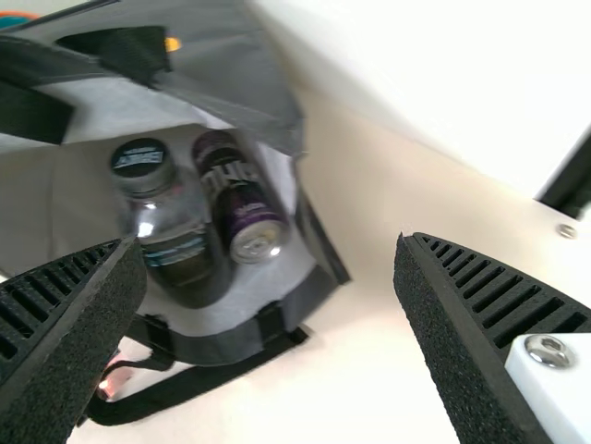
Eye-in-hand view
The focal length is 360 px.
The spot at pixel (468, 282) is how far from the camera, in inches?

3.4 in

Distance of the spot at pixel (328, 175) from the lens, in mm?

410 mm

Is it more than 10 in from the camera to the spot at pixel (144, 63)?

No

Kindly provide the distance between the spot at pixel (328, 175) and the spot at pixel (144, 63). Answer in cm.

25.8 cm

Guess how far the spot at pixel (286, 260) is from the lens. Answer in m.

0.353 m

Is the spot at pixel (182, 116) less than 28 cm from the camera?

Yes

